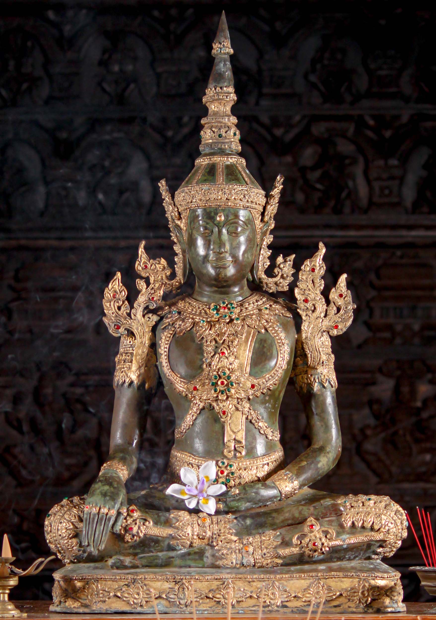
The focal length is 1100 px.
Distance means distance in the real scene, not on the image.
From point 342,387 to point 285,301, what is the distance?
101 centimetres

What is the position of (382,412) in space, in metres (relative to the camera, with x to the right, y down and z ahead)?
(0.87, 0.54, 5.80)

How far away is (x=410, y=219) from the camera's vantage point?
581cm

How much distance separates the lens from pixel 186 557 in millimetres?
4277

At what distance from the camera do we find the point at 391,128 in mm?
5852

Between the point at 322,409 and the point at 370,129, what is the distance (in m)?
1.82

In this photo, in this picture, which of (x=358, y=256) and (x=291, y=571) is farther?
(x=358, y=256)

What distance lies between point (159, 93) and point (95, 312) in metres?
1.22

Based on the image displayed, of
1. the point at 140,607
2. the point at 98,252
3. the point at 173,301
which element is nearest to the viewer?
the point at 140,607

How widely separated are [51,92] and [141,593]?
2.91 meters

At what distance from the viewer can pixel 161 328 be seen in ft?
15.9

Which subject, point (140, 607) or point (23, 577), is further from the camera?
point (23, 577)

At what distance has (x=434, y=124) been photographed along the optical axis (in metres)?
5.86

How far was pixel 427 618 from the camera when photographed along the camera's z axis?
4105 mm

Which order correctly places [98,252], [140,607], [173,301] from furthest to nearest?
[98,252] > [173,301] > [140,607]

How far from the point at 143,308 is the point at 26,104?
5.55 feet

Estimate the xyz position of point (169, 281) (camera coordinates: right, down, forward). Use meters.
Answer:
(-0.22, -0.13, 4.94)

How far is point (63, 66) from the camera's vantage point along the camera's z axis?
19.4 ft

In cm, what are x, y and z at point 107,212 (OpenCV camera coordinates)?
(-59, -52, 589)

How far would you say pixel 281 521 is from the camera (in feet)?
14.4

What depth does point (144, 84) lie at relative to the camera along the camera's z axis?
5.91 m

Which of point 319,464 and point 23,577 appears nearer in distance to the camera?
point 319,464

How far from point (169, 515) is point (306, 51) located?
2746mm
